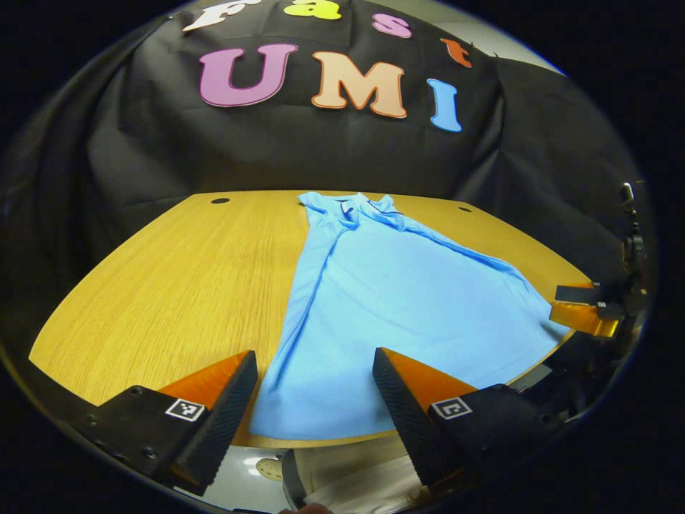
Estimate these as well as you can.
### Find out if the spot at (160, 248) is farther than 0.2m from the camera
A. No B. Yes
B

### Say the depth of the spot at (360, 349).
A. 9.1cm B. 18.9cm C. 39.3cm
B

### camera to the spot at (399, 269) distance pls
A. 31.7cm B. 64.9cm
A

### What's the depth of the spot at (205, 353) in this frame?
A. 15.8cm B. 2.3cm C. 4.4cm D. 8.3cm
A

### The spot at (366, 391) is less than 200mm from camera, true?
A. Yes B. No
A

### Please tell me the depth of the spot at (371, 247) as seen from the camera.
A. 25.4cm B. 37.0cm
B

